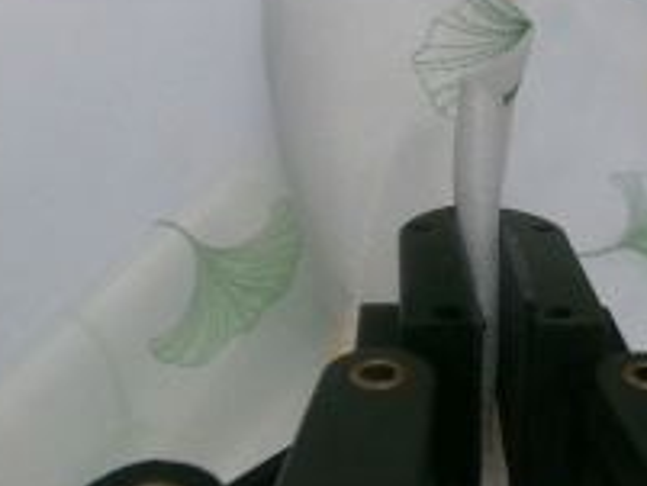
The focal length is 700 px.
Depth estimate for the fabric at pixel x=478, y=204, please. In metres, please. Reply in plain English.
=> Estimated at 0.102 m.
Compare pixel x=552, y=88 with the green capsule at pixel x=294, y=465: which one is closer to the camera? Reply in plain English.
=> I can't tell, because I don't see any green capsule.
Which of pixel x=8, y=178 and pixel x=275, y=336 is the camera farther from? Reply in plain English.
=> I think pixel x=8, y=178.
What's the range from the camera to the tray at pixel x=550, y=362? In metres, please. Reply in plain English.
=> I don't see any tray in this image.
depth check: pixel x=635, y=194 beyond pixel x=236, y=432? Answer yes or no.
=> Yes.
